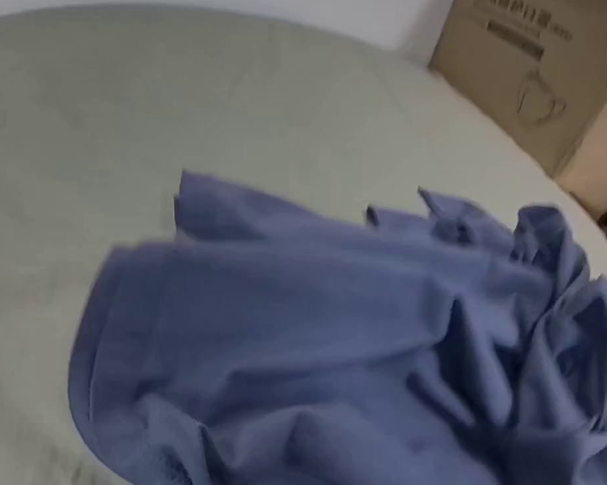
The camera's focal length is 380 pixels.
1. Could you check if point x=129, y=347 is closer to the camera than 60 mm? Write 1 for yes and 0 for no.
0
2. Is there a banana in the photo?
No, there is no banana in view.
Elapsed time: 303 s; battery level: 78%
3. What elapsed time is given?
303 s
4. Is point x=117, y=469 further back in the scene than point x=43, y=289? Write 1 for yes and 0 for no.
0
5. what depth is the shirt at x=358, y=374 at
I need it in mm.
173 mm.
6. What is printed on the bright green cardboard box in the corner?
The cardboard box is brown, not green, and it has dark printed characters and a line drawing on it.
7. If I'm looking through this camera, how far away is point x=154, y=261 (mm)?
176 mm.
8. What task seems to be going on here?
Handling or folding fabric
